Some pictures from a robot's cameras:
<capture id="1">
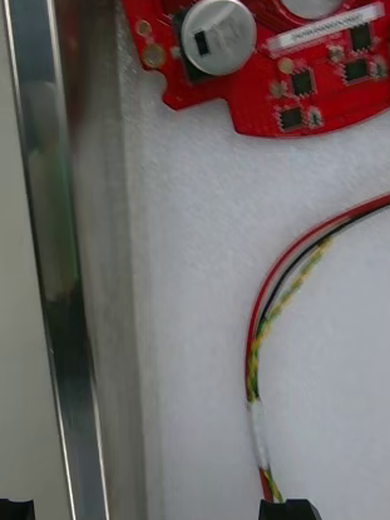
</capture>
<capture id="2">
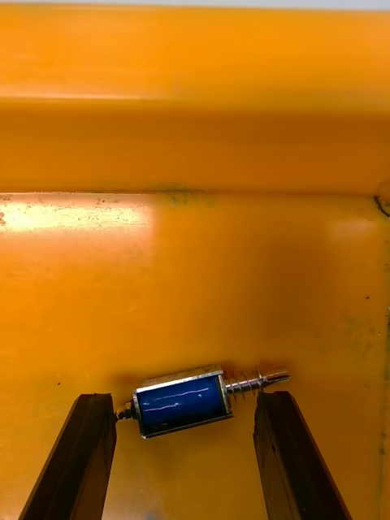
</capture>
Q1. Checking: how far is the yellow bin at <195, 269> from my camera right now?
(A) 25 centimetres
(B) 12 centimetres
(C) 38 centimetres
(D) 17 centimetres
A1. (B)

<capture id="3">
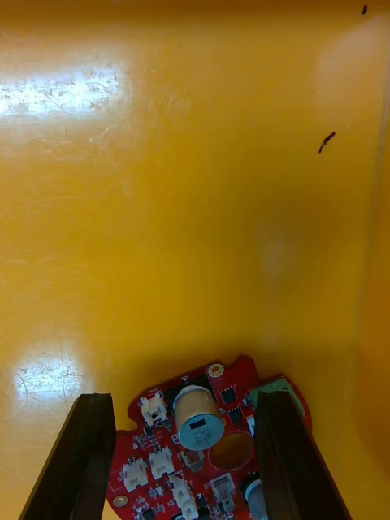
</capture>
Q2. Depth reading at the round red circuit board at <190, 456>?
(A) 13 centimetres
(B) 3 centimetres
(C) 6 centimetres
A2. (A)

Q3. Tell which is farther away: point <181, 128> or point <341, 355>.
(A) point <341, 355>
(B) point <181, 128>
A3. (A)

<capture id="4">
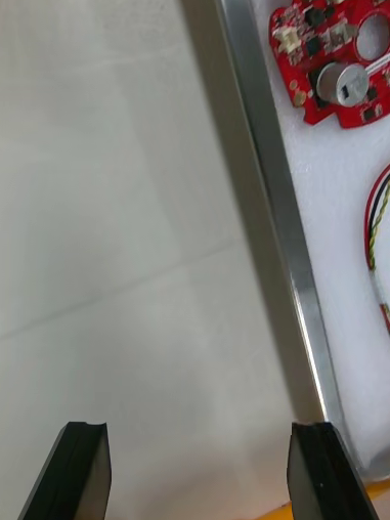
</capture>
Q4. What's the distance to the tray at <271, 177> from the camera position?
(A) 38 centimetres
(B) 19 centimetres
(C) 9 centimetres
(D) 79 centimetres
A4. (B)

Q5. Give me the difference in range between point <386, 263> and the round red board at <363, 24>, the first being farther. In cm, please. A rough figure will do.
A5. 6 centimetres

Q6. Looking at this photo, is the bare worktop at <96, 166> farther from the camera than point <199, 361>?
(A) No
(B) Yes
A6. (A)

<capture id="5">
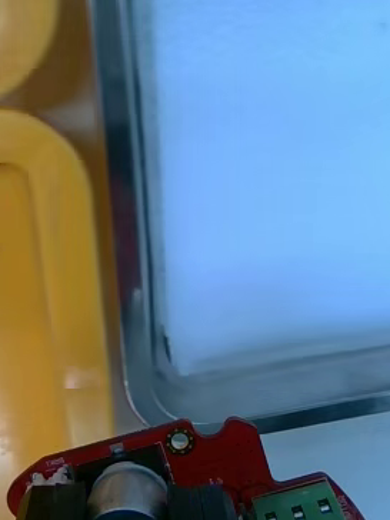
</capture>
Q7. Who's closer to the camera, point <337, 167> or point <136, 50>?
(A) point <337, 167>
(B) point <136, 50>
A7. (B)

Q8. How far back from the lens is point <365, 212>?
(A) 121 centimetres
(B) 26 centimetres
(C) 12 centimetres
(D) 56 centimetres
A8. (B)

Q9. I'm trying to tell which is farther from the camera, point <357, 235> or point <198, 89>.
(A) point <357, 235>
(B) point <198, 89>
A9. (A)

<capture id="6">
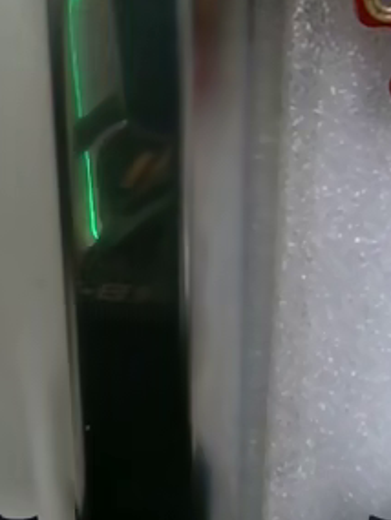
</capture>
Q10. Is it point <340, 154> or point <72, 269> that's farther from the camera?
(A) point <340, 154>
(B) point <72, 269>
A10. (A)

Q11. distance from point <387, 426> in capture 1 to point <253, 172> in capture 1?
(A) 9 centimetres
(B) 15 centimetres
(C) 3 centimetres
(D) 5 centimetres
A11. (A)

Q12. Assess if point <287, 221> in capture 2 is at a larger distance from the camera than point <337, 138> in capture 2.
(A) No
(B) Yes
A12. (B)

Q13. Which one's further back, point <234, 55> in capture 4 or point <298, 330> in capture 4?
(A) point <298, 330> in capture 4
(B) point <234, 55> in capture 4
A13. (A)

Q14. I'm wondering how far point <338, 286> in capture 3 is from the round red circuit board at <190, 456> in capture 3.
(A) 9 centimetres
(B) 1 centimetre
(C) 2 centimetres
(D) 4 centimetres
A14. (A)

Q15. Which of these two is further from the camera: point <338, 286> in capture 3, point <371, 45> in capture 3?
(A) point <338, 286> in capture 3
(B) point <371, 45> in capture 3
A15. (A)

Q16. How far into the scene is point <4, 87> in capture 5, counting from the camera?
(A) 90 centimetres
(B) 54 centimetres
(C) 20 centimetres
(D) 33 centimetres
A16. (C)

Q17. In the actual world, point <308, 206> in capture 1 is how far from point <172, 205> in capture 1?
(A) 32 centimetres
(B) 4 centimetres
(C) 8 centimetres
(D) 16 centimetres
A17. (B)

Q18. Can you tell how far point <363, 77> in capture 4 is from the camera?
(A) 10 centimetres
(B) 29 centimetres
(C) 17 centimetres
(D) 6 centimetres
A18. (C)

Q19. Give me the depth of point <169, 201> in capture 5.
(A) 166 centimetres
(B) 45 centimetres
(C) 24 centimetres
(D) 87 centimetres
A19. (C)

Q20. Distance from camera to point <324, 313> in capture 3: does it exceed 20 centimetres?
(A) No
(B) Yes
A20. (A)

